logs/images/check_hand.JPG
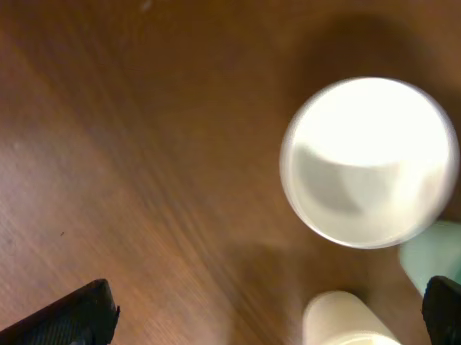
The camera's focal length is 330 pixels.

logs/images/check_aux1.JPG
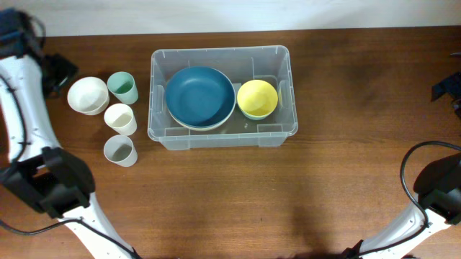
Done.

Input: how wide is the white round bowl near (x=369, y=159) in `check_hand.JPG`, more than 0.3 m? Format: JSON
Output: {"estimate": false}
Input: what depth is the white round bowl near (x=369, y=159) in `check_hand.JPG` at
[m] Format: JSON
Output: {"estimate_m": 0.275}
